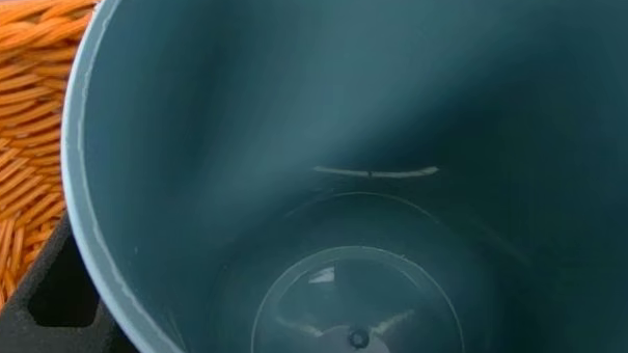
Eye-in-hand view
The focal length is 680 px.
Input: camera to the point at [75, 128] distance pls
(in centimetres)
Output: Approx. 6.9 centimetres.
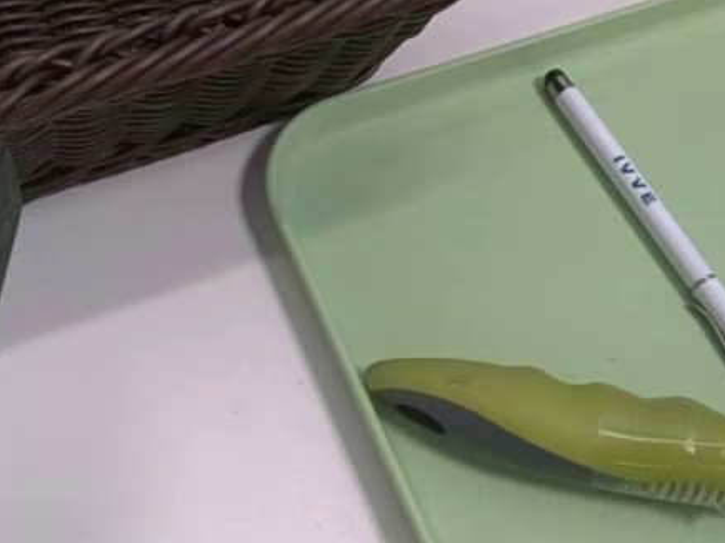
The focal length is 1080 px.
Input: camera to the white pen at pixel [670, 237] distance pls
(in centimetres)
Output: Approx. 35.2 centimetres.
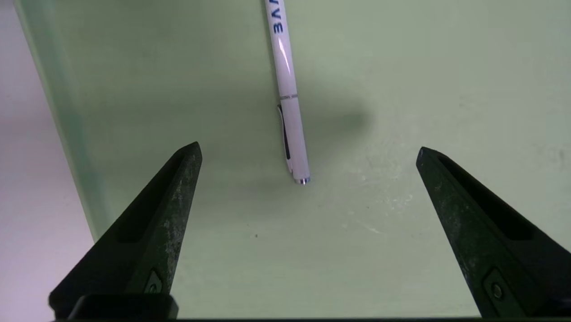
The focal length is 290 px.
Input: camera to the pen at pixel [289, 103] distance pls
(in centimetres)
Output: Approx. 14.8 centimetres.
